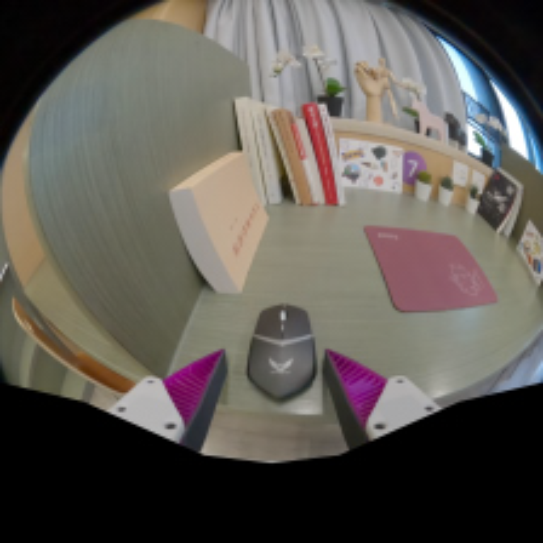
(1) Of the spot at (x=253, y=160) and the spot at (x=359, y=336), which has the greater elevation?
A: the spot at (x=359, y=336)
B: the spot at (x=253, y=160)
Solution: B: the spot at (x=253, y=160)
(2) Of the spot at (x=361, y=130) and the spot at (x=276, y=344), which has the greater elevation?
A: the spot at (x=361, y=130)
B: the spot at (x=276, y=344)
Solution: A: the spot at (x=361, y=130)
